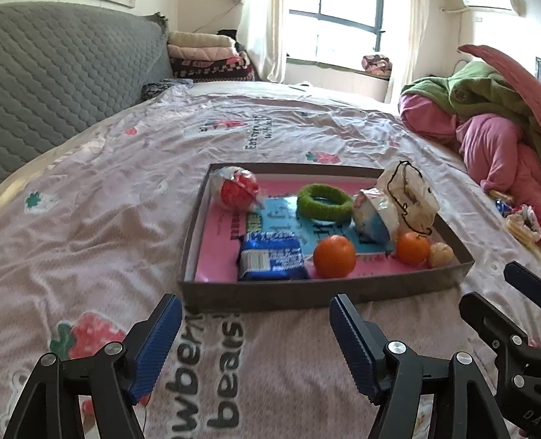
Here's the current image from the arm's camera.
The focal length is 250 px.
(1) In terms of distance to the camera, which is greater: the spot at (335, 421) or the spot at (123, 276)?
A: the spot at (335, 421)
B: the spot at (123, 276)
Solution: B
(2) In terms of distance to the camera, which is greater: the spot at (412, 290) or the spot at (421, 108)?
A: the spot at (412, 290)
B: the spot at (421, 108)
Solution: B
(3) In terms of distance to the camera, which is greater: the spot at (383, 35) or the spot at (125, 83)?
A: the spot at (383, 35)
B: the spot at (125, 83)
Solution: A
